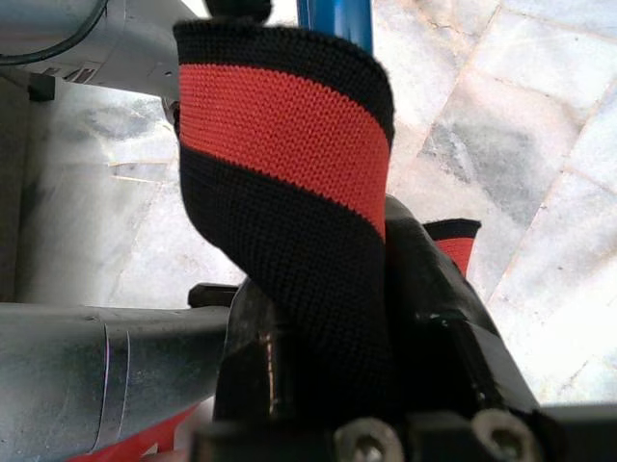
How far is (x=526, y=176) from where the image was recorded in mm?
743

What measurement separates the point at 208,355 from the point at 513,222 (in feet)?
2.112

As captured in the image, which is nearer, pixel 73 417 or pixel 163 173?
pixel 73 417

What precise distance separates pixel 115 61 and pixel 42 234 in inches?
30.16

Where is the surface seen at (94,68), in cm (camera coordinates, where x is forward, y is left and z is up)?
(28.8, 15.8, 11.8)

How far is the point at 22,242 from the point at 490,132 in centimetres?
104.7

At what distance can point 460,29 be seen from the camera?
80.6cm

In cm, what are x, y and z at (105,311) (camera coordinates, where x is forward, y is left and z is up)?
(25.8, 13.5, -5.6)

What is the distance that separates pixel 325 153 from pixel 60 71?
305 millimetres

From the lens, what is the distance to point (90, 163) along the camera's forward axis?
889 millimetres

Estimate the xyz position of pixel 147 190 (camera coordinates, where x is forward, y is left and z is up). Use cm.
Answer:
(85.6, 35.2, 8.1)

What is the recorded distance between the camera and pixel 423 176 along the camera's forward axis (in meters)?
0.772

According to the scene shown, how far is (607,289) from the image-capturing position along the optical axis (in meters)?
0.695

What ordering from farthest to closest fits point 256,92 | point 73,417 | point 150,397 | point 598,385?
point 598,385
point 150,397
point 73,417
point 256,92

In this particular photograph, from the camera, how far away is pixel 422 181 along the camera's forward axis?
2.531ft

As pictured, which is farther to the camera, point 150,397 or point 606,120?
point 606,120

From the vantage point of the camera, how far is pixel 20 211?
901mm

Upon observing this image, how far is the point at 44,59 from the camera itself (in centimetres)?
25.4

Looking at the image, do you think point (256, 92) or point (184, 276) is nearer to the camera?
point (256, 92)

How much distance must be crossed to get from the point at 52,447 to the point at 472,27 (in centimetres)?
93.1

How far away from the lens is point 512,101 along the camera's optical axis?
0.768m

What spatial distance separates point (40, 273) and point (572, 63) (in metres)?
1.207

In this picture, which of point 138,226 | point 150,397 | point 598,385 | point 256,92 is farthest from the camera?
point 138,226
